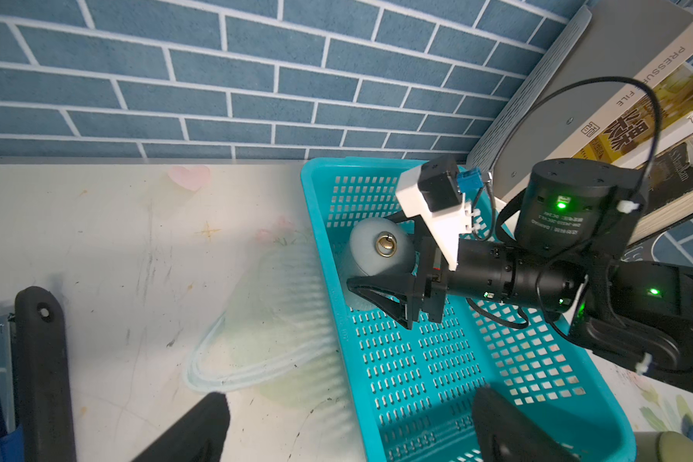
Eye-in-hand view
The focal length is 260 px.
Input: What is the remaining forward travel for the fingers to reach the basket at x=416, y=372? Answer in inches. Digits only.
Output: 6.1
Input: Is the basket right of the gripper or left of it?
Output: right
